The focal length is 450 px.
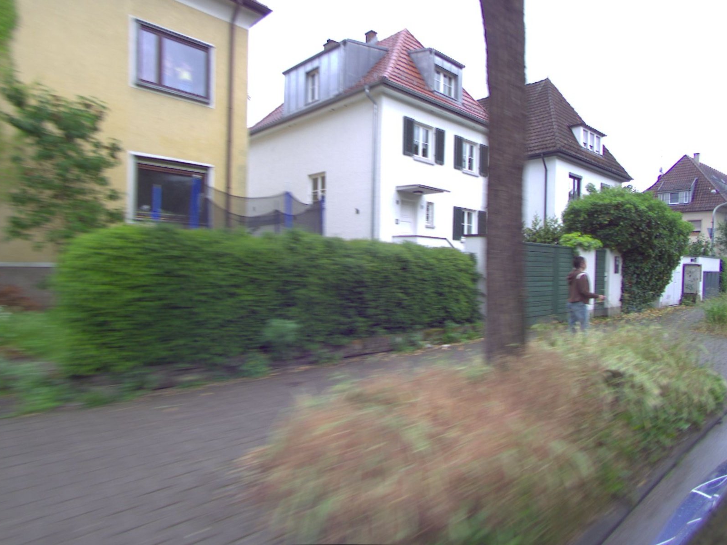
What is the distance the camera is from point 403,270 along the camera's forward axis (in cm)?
736

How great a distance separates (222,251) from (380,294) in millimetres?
2623

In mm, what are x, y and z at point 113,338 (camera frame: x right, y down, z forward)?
(-2505, 634, 4412)

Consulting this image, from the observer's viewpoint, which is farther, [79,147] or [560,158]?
[560,158]

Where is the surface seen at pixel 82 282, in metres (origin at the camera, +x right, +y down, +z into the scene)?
(-2.71, 0.09, 4.23)

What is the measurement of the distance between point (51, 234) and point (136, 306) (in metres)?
4.25

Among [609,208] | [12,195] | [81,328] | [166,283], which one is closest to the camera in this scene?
[81,328]

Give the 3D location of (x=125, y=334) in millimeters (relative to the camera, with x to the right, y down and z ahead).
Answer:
(-2425, 604, 4500)

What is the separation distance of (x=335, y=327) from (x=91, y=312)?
122 inches

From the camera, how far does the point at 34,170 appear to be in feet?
24.5

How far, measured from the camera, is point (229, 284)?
5351 mm

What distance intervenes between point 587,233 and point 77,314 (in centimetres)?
1208

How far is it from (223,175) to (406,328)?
703 centimetres

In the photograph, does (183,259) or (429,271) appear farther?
(429,271)

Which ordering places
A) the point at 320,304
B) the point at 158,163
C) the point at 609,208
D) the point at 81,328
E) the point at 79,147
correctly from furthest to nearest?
the point at 609,208, the point at 158,163, the point at 79,147, the point at 320,304, the point at 81,328

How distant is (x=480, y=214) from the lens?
19.8 m

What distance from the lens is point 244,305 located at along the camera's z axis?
5370mm

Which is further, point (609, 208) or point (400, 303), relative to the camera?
point (609, 208)

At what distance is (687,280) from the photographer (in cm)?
1821

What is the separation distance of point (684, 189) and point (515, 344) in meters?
53.2

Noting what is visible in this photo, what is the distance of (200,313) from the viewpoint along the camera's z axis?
498 centimetres

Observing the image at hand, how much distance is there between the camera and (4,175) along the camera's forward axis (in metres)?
8.54

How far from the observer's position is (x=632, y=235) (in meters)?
12.7
